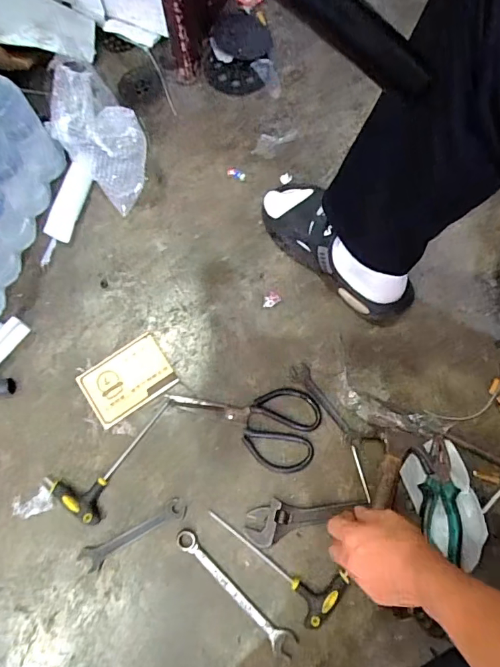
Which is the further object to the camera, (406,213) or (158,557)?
(158,557)

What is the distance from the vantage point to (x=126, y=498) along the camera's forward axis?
0.643 metres

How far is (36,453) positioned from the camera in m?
0.659

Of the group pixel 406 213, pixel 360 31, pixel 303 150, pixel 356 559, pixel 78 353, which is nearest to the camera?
pixel 360 31

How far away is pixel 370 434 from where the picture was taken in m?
0.656

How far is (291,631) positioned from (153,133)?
0.785 m

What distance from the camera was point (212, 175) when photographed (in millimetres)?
755

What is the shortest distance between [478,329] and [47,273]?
2.247ft

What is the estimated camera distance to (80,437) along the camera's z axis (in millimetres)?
662

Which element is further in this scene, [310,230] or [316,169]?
[316,169]

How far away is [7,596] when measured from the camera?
62.2 centimetres

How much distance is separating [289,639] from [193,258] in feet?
1.847

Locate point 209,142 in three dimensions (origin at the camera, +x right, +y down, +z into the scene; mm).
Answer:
(-69, -324, 765)

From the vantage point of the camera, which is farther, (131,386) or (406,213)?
(131,386)

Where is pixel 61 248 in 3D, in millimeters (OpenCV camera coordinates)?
(-303, -137, 726)

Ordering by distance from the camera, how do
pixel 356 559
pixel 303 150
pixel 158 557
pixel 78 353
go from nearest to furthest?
pixel 356 559 → pixel 158 557 → pixel 78 353 → pixel 303 150

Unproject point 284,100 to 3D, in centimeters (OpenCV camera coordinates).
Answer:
(6.0, -40.4, 78.3)

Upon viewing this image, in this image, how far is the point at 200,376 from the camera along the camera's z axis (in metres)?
0.683

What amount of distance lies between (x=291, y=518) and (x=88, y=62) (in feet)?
2.595

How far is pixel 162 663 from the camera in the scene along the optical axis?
599 mm

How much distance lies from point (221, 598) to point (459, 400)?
0.442 metres

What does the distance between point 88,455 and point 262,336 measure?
31.1 centimetres

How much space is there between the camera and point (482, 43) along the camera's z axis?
0.933 feet
